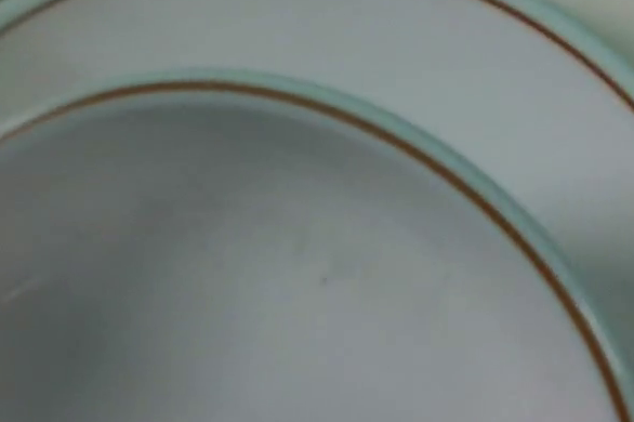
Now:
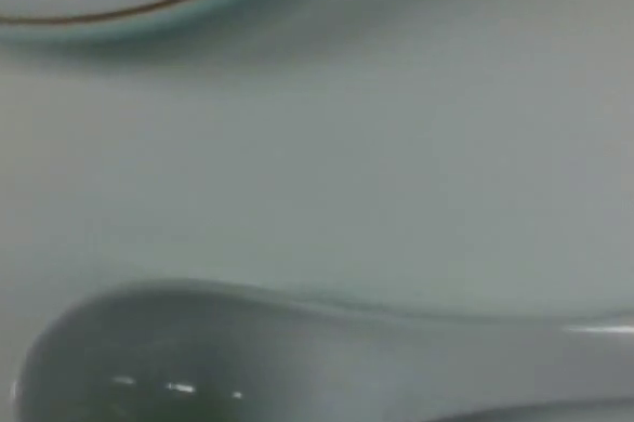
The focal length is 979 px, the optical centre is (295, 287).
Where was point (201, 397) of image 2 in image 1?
out of view
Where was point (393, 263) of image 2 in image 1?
out of view
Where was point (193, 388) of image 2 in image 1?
out of view
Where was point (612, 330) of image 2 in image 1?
out of view
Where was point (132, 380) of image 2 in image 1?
out of view
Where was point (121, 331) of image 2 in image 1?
out of view
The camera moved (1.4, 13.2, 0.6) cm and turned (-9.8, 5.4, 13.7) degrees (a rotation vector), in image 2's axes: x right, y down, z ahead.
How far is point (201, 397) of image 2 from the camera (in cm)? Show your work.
In image 1: out of view, so can't triangulate
Estimated depth ≈ 19.5 cm
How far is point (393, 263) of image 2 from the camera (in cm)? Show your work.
In image 1: out of view, so can't triangulate
Estimated depth ≈ 19.2 cm
